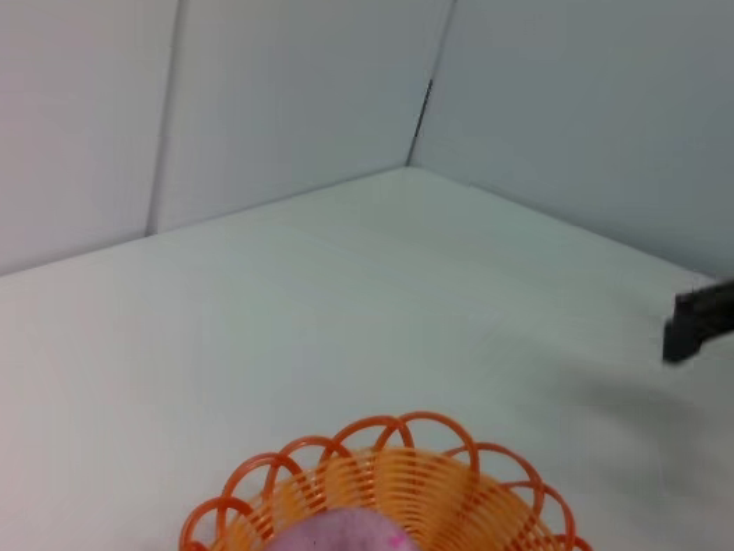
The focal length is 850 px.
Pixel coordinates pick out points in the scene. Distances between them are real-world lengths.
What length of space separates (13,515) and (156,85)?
0.915 feet

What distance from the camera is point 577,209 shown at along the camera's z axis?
32.59 inches

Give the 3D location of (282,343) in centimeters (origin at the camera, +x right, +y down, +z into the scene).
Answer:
(-4.7, 3.9, 47.7)

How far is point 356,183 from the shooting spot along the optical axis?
77.9cm

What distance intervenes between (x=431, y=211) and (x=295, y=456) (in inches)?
16.01

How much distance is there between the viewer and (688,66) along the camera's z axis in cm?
75.4

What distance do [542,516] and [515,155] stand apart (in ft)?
1.658

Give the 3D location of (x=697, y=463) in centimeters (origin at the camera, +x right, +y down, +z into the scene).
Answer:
(18.1, 10.4, 46.7)

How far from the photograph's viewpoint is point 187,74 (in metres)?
0.527

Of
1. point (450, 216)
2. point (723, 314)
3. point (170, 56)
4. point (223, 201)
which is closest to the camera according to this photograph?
point (723, 314)

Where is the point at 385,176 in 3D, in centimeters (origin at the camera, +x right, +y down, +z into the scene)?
(1.8, -9.5, 82.0)

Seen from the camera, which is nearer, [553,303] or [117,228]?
[117,228]

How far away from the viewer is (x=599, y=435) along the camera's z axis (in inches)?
18.43

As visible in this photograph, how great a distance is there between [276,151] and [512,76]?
0.280 metres

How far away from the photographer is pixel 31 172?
17.99 inches

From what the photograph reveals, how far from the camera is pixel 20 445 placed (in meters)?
0.350

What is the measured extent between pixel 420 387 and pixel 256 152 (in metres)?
0.246

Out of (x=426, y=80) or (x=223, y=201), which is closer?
(x=223, y=201)

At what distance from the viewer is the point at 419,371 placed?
486 millimetres

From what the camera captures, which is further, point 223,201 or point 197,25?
point 223,201

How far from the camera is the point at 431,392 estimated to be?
468mm

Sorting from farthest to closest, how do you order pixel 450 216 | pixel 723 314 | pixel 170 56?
1. pixel 450 216
2. pixel 170 56
3. pixel 723 314

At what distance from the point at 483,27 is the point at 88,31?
0.459 metres
